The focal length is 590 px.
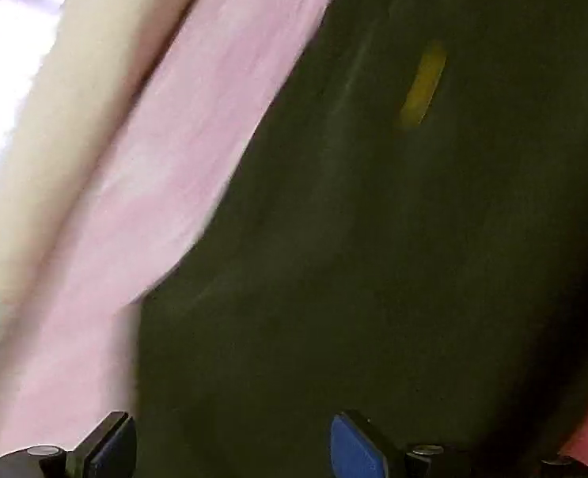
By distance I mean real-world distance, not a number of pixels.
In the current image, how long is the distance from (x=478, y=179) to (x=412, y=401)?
8.0 cm

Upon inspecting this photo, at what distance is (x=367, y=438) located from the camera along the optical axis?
0.107 m

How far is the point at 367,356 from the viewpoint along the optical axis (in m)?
0.207

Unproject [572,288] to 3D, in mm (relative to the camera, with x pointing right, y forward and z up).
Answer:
(85, 166, -14)

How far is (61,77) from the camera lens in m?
0.693

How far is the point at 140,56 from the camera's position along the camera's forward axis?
2.263 ft

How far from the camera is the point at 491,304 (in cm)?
18.2

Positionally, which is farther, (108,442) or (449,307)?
(449,307)

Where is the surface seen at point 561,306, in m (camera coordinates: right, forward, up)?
(0.082, 0.167, -0.019)

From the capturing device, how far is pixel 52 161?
72.4 cm

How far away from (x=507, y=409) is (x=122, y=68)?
64.2 cm

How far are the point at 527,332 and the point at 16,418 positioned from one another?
1.746 feet

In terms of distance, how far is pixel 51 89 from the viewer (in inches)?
27.55

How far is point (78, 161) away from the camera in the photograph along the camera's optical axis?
72.5 centimetres

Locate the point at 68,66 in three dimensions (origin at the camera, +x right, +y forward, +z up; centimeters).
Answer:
(-27.9, 68.7, 22.3)

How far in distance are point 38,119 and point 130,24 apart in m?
0.176

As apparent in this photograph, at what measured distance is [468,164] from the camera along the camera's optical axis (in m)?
0.208

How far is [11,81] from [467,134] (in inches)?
73.33

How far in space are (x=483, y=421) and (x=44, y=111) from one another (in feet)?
2.272
